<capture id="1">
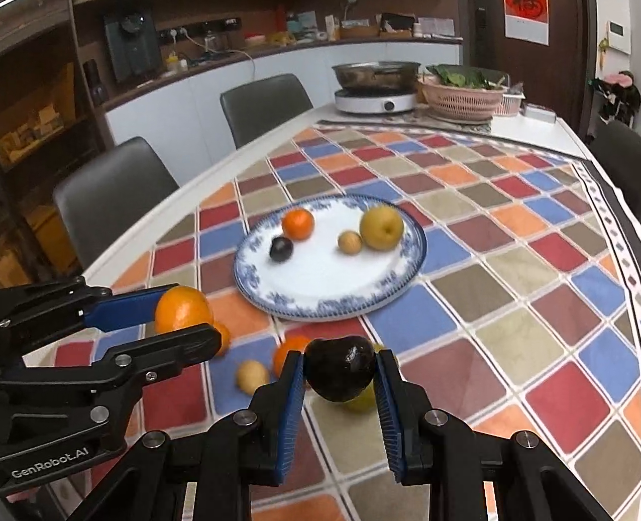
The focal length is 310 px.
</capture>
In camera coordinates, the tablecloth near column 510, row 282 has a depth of 28 cm.
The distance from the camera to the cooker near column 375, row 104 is 75 cm.
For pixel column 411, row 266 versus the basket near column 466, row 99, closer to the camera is pixel column 411, row 266.
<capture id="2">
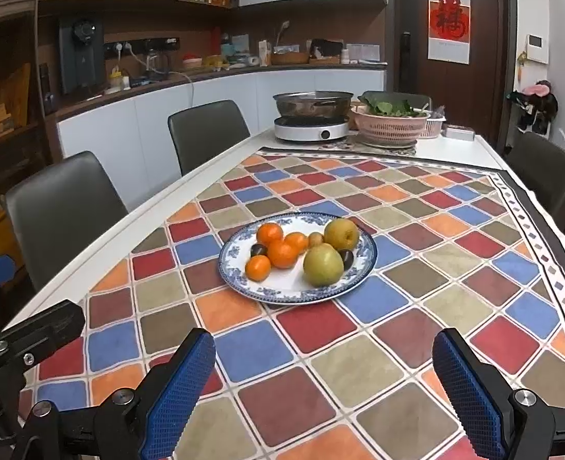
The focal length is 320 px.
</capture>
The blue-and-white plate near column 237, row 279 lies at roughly 40 cm from the camera.
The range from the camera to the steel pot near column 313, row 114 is 93 cm.
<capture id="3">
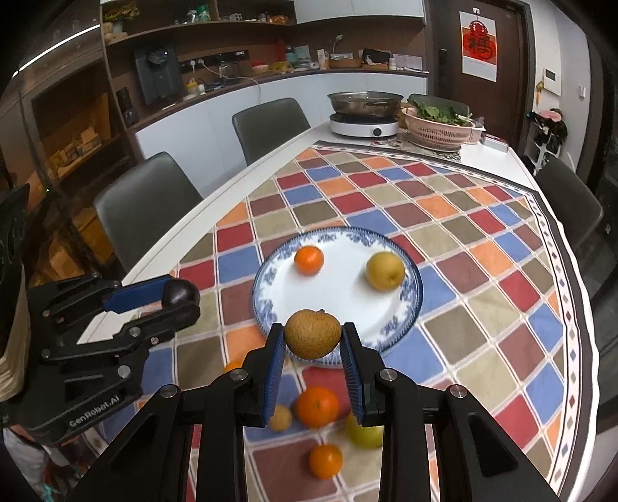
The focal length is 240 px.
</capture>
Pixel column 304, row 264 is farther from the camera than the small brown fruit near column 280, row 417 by 12 cm.
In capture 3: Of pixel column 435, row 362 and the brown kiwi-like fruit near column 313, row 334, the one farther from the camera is pixel column 435, row 362.
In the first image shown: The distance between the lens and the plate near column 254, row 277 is 33 cm.
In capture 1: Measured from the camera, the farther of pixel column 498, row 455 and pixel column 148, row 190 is pixel column 148, row 190.
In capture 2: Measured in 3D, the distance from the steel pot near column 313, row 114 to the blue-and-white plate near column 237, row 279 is 69 cm.
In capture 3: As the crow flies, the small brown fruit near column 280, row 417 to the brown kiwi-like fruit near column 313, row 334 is 14 cm.
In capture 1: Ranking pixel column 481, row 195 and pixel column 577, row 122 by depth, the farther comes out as pixel column 577, row 122.
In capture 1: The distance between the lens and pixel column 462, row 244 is 34 cm.
